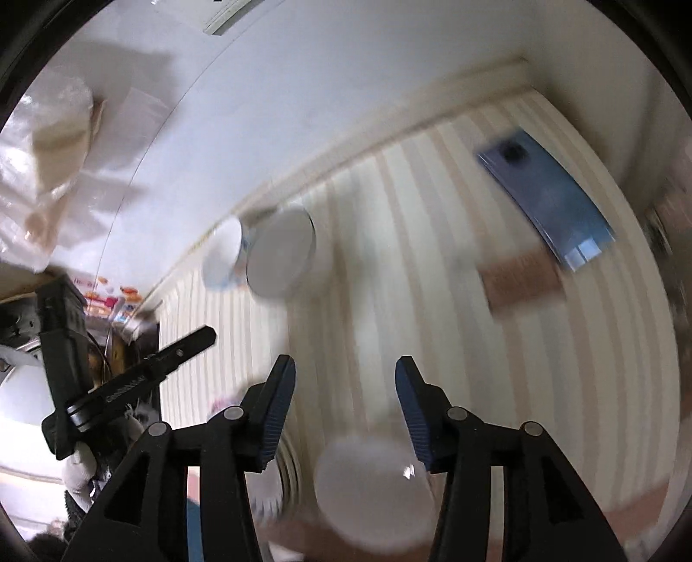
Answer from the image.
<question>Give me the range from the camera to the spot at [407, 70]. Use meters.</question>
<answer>Estimated at 0.216 meters.</answer>
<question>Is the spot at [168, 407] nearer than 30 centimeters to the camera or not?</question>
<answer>No.</answer>
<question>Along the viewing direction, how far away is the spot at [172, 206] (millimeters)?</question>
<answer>357 millimeters, roughly.</answer>
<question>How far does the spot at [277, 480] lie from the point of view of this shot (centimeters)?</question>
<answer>Its depth is about 25.7 centimeters.</answer>
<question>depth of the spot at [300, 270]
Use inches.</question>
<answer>The spot at [300, 270] sits about 9.9 inches away.</answer>
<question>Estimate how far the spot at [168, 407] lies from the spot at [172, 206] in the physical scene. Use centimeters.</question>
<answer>roughly 49.2 centimeters</answer>
